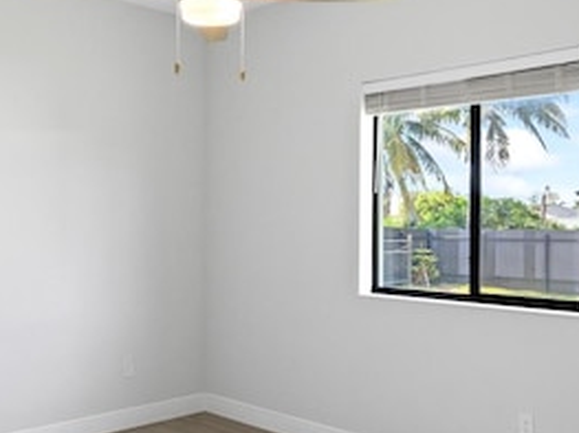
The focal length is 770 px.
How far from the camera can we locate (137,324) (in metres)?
4.76

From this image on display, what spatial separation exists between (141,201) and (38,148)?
76cm

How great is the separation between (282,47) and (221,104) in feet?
2.10

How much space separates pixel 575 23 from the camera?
335 cm

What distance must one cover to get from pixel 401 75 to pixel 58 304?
7.55 ft

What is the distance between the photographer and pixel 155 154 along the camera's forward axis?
4.87 m

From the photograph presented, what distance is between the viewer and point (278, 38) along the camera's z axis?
15.3ft

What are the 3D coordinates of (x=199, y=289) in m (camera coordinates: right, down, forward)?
(-0.61, 0.49, 5.11)

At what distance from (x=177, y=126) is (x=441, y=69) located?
6.19 feet

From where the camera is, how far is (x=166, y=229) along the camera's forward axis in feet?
16.2

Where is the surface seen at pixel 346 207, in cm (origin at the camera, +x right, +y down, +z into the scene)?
(32, -5, 426)

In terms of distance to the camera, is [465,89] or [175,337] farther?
[175,337]

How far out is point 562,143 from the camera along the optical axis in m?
3.58

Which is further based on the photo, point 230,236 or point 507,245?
point 230,236

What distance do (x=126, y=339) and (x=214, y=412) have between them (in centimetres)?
81

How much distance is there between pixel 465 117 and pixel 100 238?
7.30 ft

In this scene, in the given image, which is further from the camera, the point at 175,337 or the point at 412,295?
the point at 175,337

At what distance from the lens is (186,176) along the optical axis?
16.5 ft

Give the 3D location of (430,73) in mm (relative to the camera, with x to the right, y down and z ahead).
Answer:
(704, -714, 3878)

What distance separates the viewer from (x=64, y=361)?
14.4ft

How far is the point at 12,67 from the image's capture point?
164 inches
